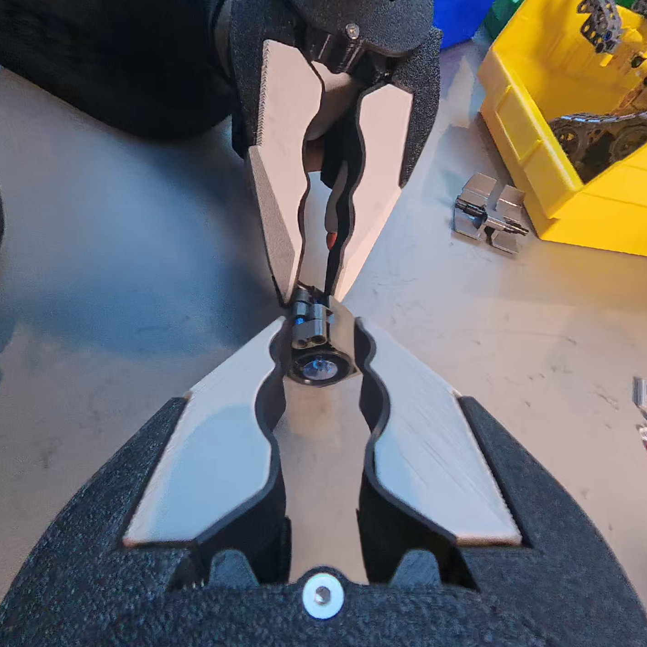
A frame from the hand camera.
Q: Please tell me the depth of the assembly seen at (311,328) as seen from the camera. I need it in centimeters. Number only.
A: 14.8
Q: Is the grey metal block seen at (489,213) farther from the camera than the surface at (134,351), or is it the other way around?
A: grey metal block seen at (489,213)
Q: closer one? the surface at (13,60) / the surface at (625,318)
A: surface at (13,60)
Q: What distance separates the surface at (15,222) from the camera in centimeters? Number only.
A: 19.9
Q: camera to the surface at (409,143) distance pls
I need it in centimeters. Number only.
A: 17.5
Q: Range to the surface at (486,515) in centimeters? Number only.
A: 6.3
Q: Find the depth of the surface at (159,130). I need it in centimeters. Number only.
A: 25.6
